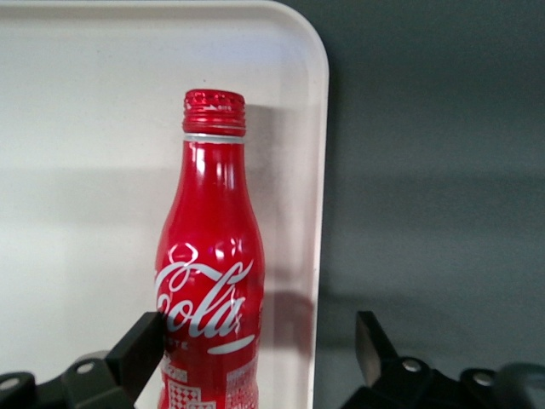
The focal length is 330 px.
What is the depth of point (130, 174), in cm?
18.7
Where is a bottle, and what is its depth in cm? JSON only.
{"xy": [211, 256], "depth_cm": 13.2}
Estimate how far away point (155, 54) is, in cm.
17.6
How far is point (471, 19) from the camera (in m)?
0.165
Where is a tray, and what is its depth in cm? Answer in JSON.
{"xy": [86, 128], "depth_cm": 18.4}
